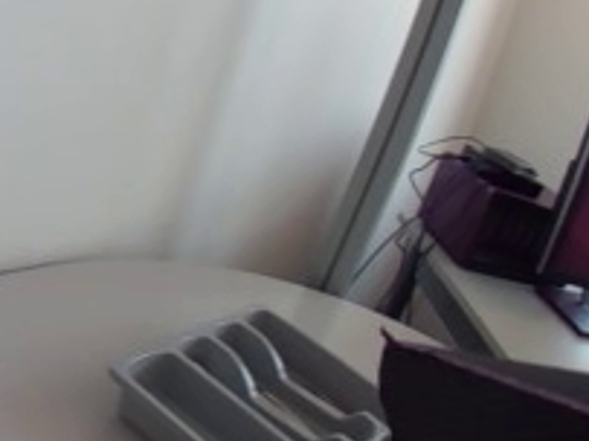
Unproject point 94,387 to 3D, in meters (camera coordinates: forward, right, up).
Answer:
(0.671, -0.211, -0.183)

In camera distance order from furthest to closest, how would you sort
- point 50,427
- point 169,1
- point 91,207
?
1. point 91,207
2. point 169,1
3. point 50,427

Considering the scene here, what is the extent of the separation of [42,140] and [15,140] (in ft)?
0.132

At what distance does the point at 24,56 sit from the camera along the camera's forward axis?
2.244 feet

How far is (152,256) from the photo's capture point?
106.9cm

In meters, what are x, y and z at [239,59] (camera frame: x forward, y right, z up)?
(1.009, -0.083, 0.252)

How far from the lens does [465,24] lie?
1814 millimetres

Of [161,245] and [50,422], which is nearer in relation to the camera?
[50,422]

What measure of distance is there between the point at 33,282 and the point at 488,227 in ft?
3.328

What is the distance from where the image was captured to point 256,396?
726mm

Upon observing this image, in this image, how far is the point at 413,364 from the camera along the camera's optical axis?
10.0 centimetres

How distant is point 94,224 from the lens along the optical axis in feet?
2.999

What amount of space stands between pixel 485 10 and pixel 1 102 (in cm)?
161.2

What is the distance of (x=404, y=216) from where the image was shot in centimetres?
170.2

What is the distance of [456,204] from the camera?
4.918 ft

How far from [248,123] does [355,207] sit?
231mm

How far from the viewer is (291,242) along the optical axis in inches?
57.50

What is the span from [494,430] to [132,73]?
32.57 inches

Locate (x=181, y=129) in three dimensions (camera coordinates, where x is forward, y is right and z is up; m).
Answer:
(0.972, -0.169, 0.138)

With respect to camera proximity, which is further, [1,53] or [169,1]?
[169,1]

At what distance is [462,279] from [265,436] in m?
0.883

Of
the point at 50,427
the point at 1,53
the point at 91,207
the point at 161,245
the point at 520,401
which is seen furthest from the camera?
the point at 161,245

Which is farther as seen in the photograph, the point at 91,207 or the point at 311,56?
the point at 311,56
